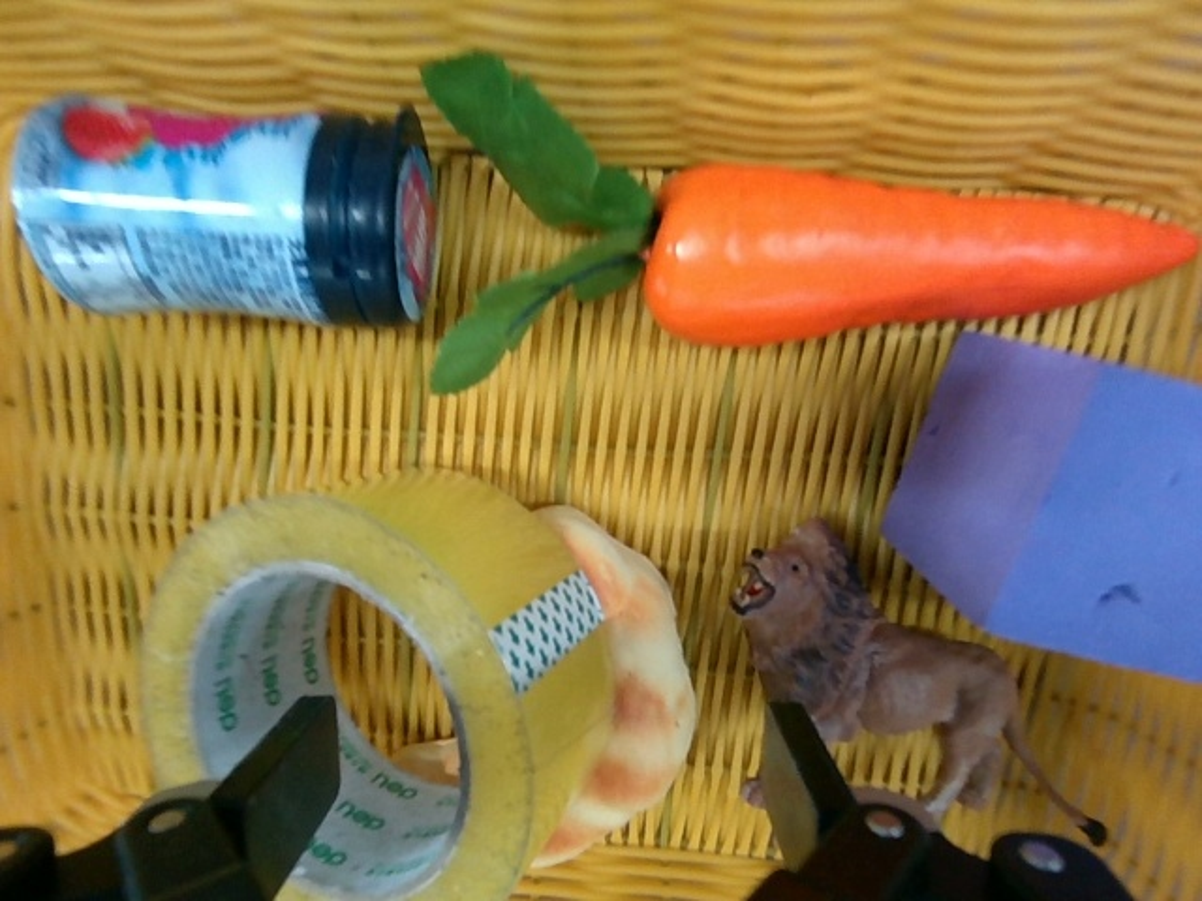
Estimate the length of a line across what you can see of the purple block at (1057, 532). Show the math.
True span ≈ 6.3 cm
Edges: (1031, 645), (1099, 360)
Span in the image = √((1099 − 1031)² + (645 − 360)²) = 293 px
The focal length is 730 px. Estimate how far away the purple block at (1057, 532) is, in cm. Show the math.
Depth = focal length × true span ÷ span in the image = 730 × 6.3 ÷ 293 = 15.7 cm
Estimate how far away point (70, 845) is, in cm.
23.9
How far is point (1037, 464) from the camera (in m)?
0.156
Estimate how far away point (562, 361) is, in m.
0.206
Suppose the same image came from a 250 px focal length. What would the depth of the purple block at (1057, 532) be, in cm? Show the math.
Depth = focal length × true span ÷ span in the image = 250 × 6.3 ÷ 293 = 5.4 cm
